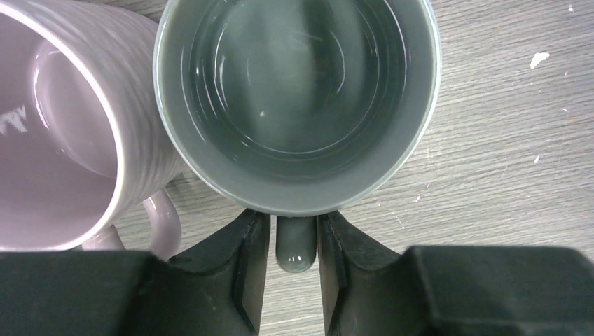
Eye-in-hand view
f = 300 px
After a 180-degree roll of the camera about its lens axis, is the mug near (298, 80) pictured to the right or left of the handle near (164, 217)?
Left

If the handle and the mug swapped places, which way would the mug have to move across the image, right or left?
Left

